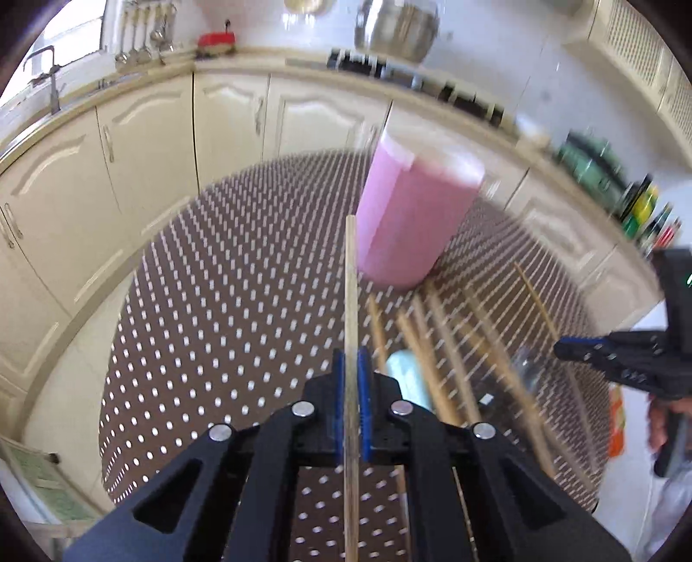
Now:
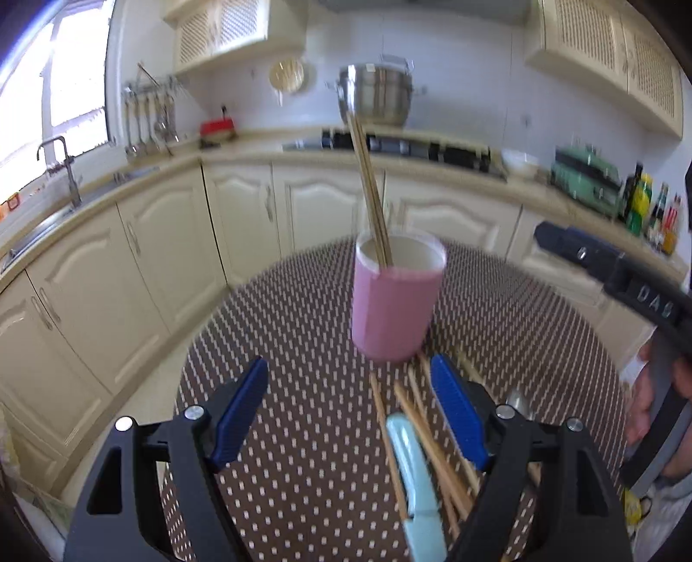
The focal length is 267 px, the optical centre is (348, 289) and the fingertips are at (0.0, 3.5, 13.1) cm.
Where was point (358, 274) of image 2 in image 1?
[379, 168]
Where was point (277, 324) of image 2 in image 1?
[258, 224]
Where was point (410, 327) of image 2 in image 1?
[425, 248]
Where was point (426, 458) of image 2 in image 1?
[433, 407]
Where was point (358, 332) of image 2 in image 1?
[362, 244]
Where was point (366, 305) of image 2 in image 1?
[383, 207]
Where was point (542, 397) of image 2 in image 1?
[544, 360]
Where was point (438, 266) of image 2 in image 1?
[474, 178]
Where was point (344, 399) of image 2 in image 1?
[335, 324]
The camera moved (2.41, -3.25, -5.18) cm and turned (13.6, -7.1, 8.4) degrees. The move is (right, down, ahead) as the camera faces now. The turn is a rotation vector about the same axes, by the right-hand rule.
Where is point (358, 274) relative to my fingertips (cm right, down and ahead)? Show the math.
Same point in image 1: (379, 168)
Lens distortion: too large to triangulate
Estimated depth ~ 23.7 cm
Right of the camera = (x - centre x) * depth / focal length = (358 - 348) * 23.7 / 267 = 0.9 cm
Down from the camera = (y - centre y) * depth / focal length = (274 - 289) * 23.7 / 267 = -1.3 cm
From the fingertips = (right, down, depth) - fingertips = (0.9, -1.3, 23.7) - (0.0, 3.5, 13.1) = (0.9, -4.8, 10.6) cm
Would the fingertips close on that exact spot? no
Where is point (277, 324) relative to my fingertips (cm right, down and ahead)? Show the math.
Same point in image 1: (258, 224)
Lens distortion: too large to triangulate
Estimated depth ~ 30.0 cm
Right of the camera ~ -8.2 cm
Down from the camera ~ 4.1 cm
From the fingertips = (right, down, depth) - fingertips = (-8.2, 4.1, 30.0) - (0.0, 3.5, 13.1) = (-8.2, 0.6, 16.9) cm
Would the fingertips close on that exact spot? no
